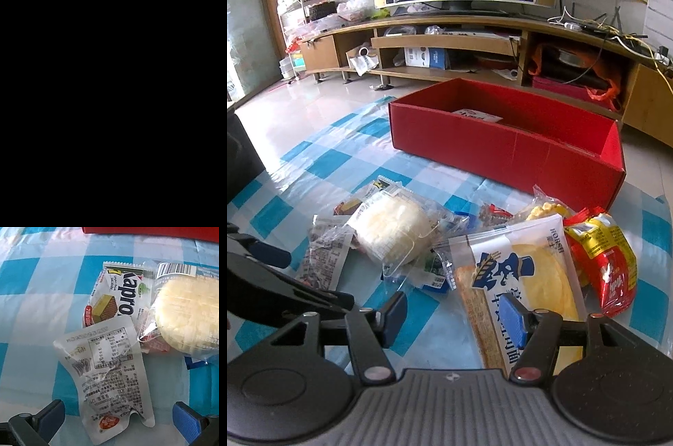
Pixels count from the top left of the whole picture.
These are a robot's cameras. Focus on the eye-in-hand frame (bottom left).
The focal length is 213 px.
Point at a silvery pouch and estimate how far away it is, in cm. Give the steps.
Location: (109, 374)
Edge pixels: (90, 326), (124, 429)
Apparent size = √((124 − 90)² + (429 − 326)²) = 108 px
Real size ≈ 8.5 cm
Distance = focal length × real size ÷ apparent size = 213 × 8.5 ÷ 108 = 16.8 cm
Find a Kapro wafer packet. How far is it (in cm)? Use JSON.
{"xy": [118, 298], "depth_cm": 17.5}
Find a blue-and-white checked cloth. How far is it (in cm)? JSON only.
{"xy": [13, 301], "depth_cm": 20.4}
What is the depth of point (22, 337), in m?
0.188
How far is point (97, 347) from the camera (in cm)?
16.1
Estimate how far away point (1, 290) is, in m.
0.211
